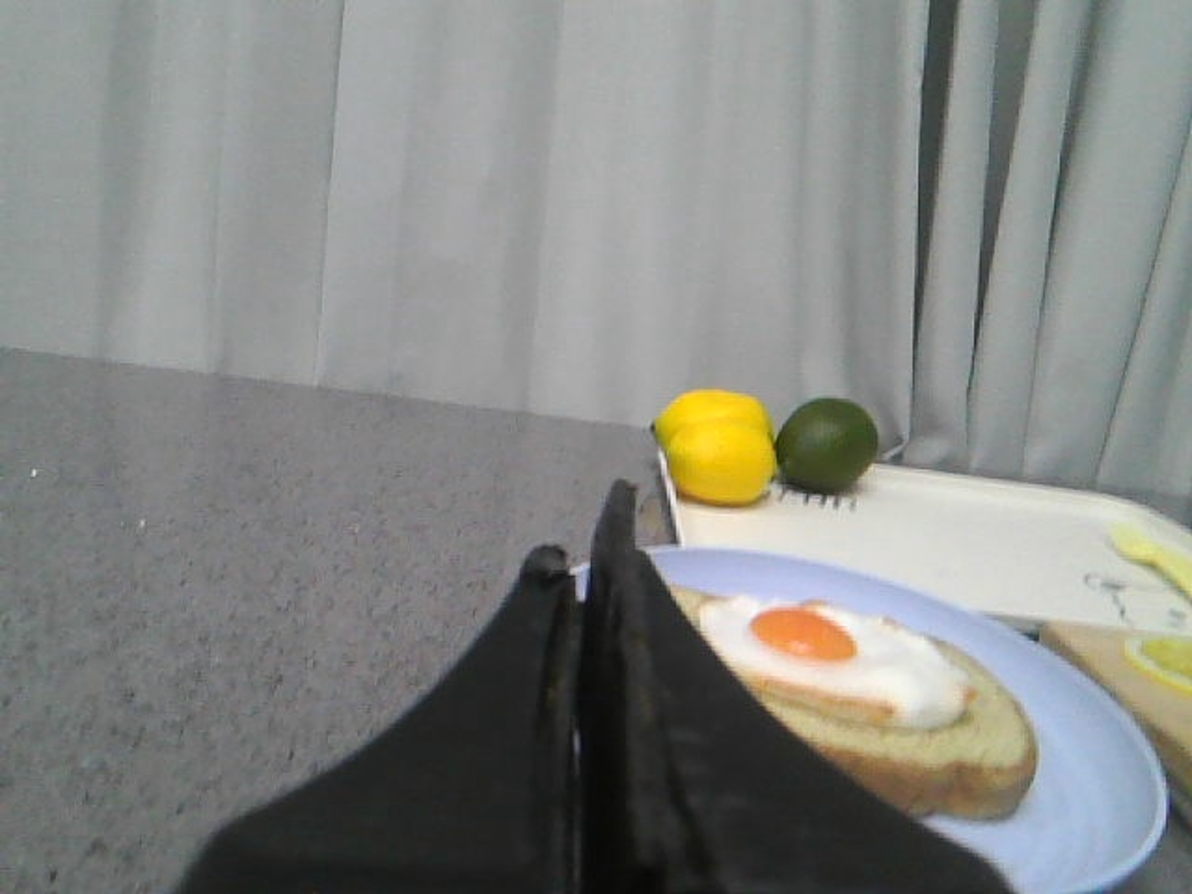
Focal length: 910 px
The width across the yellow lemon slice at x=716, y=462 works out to 71 millimeters.
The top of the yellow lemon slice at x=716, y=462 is 49 millimeters above the tabletop.
